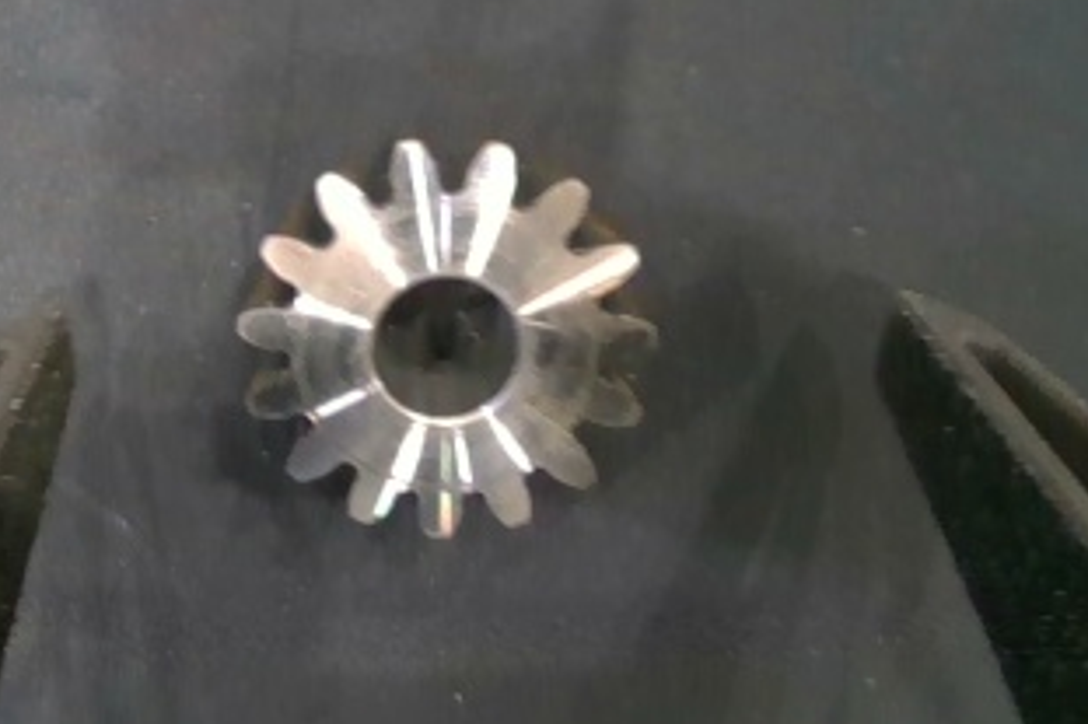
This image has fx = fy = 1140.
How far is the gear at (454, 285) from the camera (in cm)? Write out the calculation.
True size: about 3.6 cm
Opposite edges: (416, 489), (480, 153)
Size in pixels = sqrt((480 - 416)^2 + (489 - 153)^2) = 342 px
Distance = focal length * true size / size in pixels = 1140 * 3.6 / 342 = 12.0 cm
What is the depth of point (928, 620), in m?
0.15
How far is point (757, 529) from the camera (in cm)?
14.7
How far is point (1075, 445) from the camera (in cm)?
10.0
